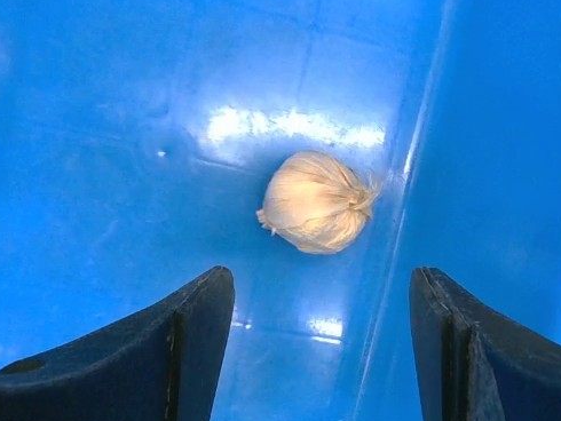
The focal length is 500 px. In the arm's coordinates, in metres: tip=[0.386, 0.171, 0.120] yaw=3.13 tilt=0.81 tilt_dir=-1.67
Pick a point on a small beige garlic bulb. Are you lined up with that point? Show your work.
Small beige garlic bulb: pixel (317, 201)
Going straight down, the gripper lands at: (309, 248)
Offset right in the picture ~ 0.003 m
Offset up in the picture ~ 0.021 m
Picture right, in the arm's axes = (cos(yaw), sin(yaw)) = (cos(3.13), sin(3.13)) = (-1.000, 0.012)
Picture up, in the arm's axes = (-sin(yaw), cos(yaw)) = (-0.012, -1.000)
Move = offset right * picture right + offset up * picture up = 0.003 * (-1.000, 0.012) + 0.021 * (-0.012, -1.000) = (-0.003, -0.021) m
Goal = tip + move = (0.386, 0.171) + (-0.003, -0.021) = (0.383, 0.150) m
Length of the move = sqrt((-0.003)**2 + (-0.021)**2) = 0.021 m
Lined up (within 0.02 m)? 0.021 >= 0.02, so no
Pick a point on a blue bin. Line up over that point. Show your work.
Blue bin: pixel (102, 76)
Going straight down, the gripper lands at: (309, 248)
Offset right in the picture ~ -0.093 m
Offset up in the picture ~ 0.077 m
Picture right, in the arm's axes = (cos(yaw), sin(yaw)) = (cos(3.13), sin(3.13)) = (-1.000, 0.012)
Picture up, in the arm's axes = (-sin(yaw), cos(yaw)) = (-0.012, -1.000)
Move = offset right * picture right + offset up * picture up = -0.093 * (-1.000, 0.012) + 0.077 * (-0.012, -1.000) = (0.092, -0.078) m
Goal = tip + move = (0.386, 0.171) + (0.092, -0.078) = (0.478, 0.093) m
Length of the move = sqrt(0.092**2 + (-0.078)**2) = 0.121 m
Lined up to begin with (within 0.02 m)? 0.121 >= 0.02, so no
